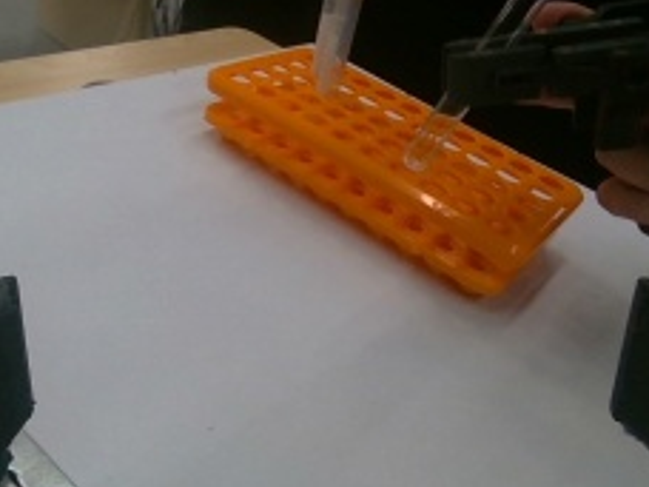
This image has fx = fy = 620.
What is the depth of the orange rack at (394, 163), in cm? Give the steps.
True span ≈ 24.1 cm
Edges: (217, 68), (537, 248)
Span in pixels = √((537 - 217)² + (248 - 68)²) = 367 px
Depth = focal length × true span / span in pixels = 620 × 24.1 / 367 = 40.7 cm
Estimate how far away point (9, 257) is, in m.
0.315
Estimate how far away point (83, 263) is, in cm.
32.3
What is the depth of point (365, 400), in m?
0.293
